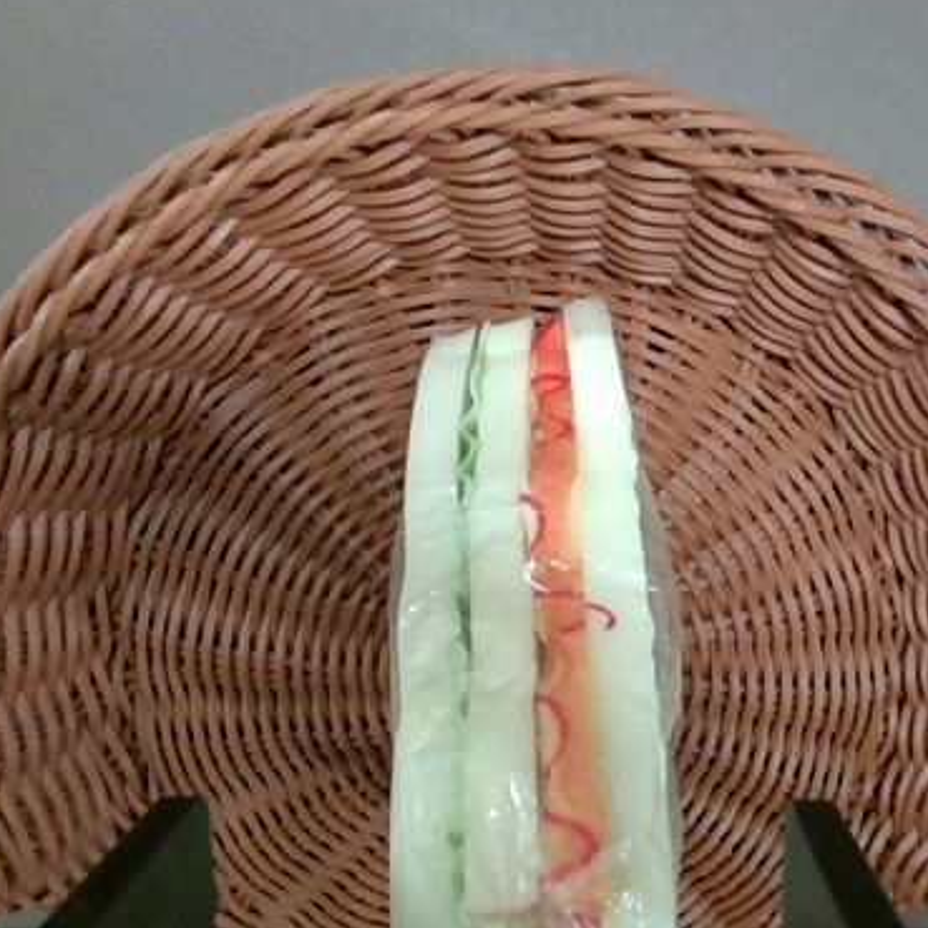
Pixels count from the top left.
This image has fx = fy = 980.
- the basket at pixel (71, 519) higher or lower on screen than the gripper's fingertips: higher
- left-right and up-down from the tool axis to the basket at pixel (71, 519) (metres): left: 0.12; up: 0.03
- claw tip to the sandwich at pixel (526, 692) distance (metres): 0.02
